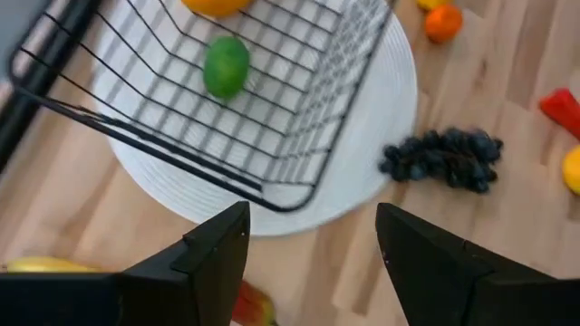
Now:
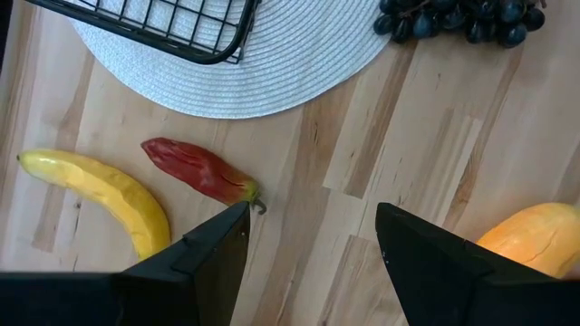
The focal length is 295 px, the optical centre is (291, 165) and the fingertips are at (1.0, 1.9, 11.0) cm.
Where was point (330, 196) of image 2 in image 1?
[338, 314]
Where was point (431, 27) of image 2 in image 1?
[423, 174]
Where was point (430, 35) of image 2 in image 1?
[421, 179]
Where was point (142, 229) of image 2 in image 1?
out of view
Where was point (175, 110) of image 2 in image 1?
[195, 222]
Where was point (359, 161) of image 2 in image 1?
[364, 281]
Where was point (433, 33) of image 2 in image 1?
[424, 177]
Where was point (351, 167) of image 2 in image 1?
[357, 286]
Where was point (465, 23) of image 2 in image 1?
[446, 174]
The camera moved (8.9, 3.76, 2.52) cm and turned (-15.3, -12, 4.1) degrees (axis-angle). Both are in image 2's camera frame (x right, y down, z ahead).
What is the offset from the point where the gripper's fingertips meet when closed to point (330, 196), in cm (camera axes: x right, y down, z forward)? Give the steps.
Same point in image 1: (338, 314)
Lens distortion: small
Corrected for the turn = (338, 314) rotated by (15.3, 12, -4.1) degrees = (405, 225)
Disparity in x = 405 - 330 = 75 px
Pixels from centre = 405 - 291 = 114 px
Depth = (focal length × move right - pixels from centre × move ahead) / disparity = (295 × 8.9 - 114 × 2.52) / 75 = (2625.5 - 287.28) / 75 = 2338.22 / 75 = 31.2 cm
Right of the camera = (x - centre x) × depth / focal length = (330 - 291) × 31.2 / 295 = 4.1 cm
Down from the camera = (y - centre y) × depth / focal length = (196 - 165) × 31.2 / 295 = 3.3 cm
Offset = (right, down, depth) - fingertips = (4.1, 3.3, 31.2) - (1.0, 1.9, 11.0) = (3.1, 1.4, 20.2) cm
If I closed now, would that point be between the fingertips? no
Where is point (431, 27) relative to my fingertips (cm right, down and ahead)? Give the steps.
Same point in image 1: (423, 174)
Lens distortion: small
Corrected for the turn = (423, 174) rotated by (15.3, 12, -4.1) degrees = (510, 76)
Disparity in x = 510 - 431 = 79 px
Pixels from centre = 510 - 291 = 219 px
Depth = (focal length × move right - pixels from centre × move ahead) / disparity = (295 × 8.9 - 219 × 2.52) / 79 = (2625.5 - 551.88) / 79 = 2073.62 / 79 = 26.2 cm
Right of the camera ≈ 12.6 cm
Down from the camera ≈ -12.5 cm
Offset = (right, down, depth) - fingertips = (12.6, -12.5, 26.2) - (1.0, 1.9, 11.0) = (11.6, -14.4, 15.2) cm
If I closed now, would that point be between the fingertips? no
